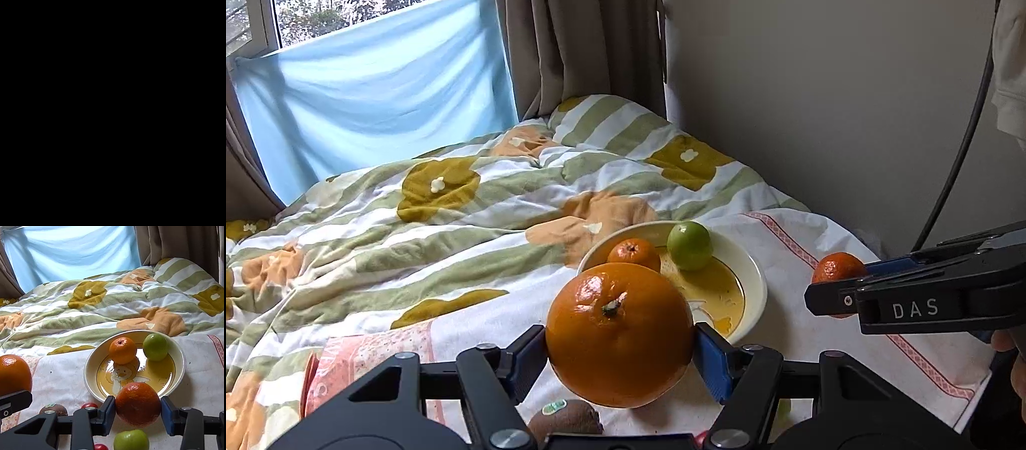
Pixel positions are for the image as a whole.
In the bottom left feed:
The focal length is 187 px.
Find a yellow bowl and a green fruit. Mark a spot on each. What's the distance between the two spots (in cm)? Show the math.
Yellow bowl: pixel (177, 352), depth ≈ 36.9 cm
Green fruit: pixel (155, 346), depth ≈ 36.6 cm
Gap across the image ≈ 4.7 cm
Depth gap = 36.9 - 36.6 = 0.3 cm
Distance = √(gap across the image² + depth gap²) = √(4.7² + 0.3²) = 4.7 cm
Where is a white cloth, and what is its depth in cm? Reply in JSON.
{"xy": [213, 375], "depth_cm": 35.2}
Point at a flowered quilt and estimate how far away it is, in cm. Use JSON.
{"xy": [84, 310], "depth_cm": 94.6}
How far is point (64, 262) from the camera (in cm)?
137.7
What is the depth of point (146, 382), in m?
0.36
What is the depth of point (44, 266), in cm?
137.3
